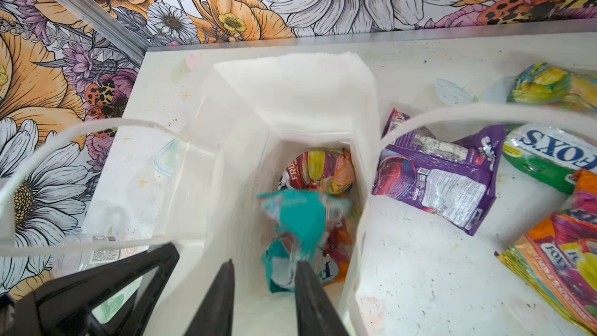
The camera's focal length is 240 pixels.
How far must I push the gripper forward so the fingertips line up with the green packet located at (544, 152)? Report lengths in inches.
Approx. 7.1 in.
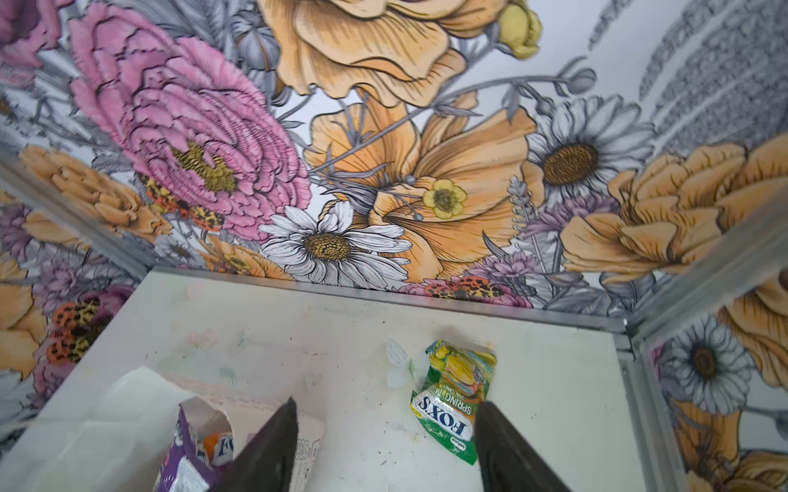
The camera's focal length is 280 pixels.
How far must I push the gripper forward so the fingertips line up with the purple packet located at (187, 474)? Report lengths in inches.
Approx. 3.9 in.
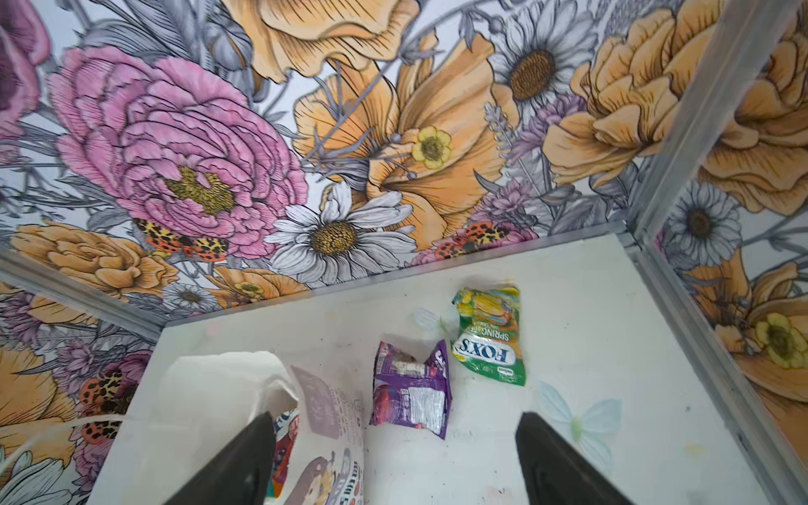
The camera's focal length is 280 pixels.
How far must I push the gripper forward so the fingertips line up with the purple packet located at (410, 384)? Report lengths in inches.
Approx. 10.2 in.
